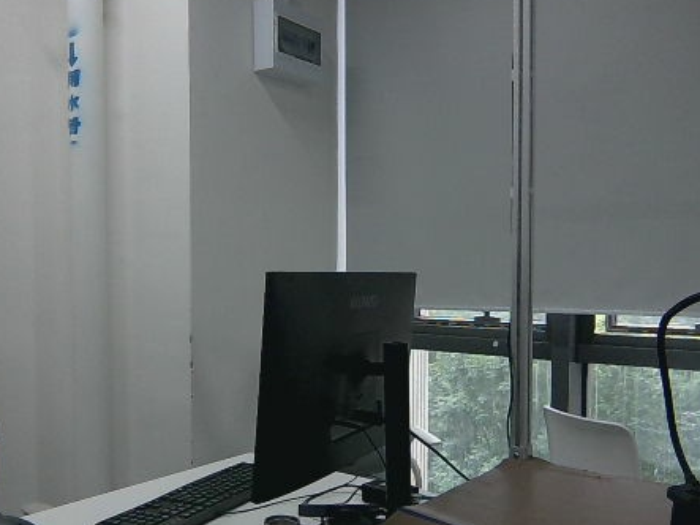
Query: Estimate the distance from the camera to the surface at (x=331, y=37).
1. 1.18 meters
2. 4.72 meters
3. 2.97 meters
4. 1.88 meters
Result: 3
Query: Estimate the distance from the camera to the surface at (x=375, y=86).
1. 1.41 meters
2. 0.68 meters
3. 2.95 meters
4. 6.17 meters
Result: 3
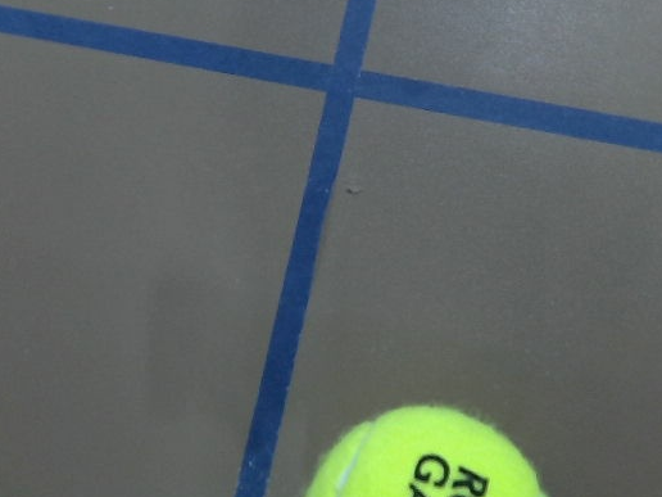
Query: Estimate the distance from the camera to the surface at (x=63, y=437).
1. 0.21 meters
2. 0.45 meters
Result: 1
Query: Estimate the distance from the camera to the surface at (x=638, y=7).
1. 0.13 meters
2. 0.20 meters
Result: 2
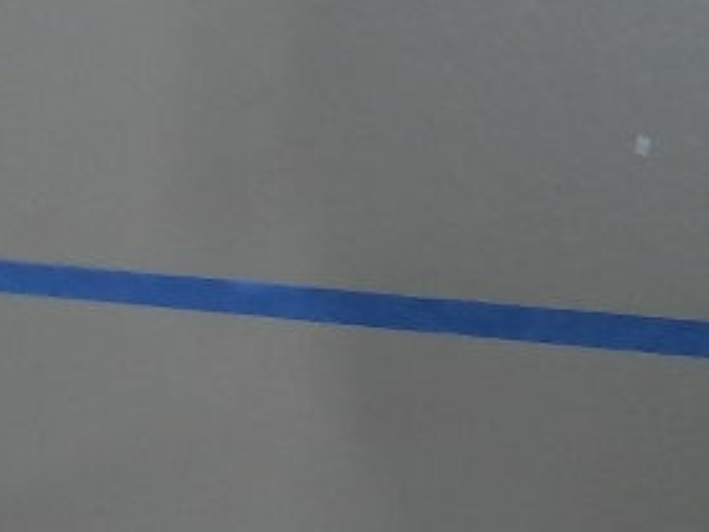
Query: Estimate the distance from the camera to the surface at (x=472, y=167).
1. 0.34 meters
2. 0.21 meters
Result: 1
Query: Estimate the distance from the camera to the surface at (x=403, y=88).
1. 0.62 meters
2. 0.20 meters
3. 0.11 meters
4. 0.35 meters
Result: 4
